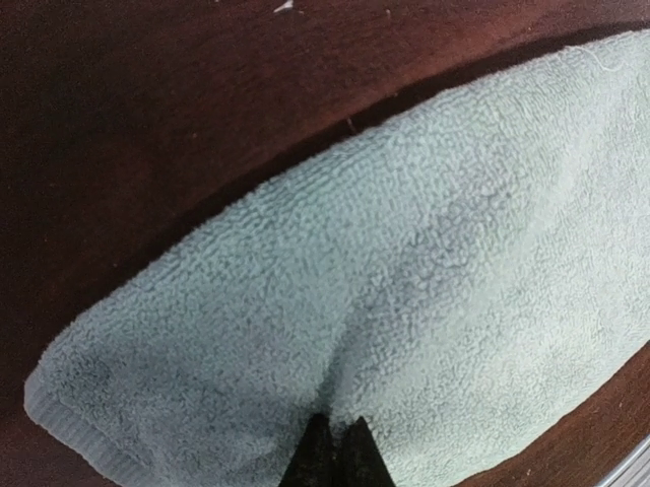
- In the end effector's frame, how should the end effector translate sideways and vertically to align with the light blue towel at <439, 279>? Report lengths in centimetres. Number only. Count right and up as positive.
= (2.6, 4.5)
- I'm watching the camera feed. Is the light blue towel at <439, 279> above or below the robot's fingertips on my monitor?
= above
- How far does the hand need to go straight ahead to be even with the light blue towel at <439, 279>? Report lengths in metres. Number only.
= 0.013
